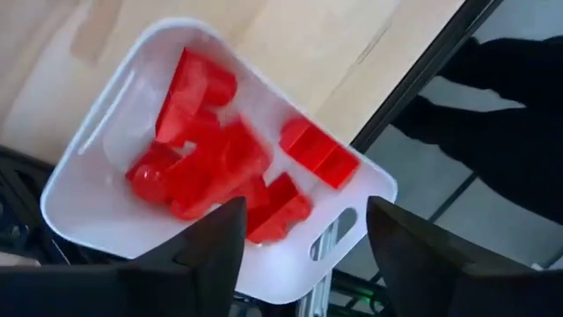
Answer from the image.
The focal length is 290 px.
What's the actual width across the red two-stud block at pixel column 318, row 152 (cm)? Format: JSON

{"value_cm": 3.2}

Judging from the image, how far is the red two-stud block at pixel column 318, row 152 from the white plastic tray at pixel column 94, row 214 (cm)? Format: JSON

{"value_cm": 15.2}

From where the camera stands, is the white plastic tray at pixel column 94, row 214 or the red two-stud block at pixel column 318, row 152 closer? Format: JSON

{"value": "white plastic tray"}

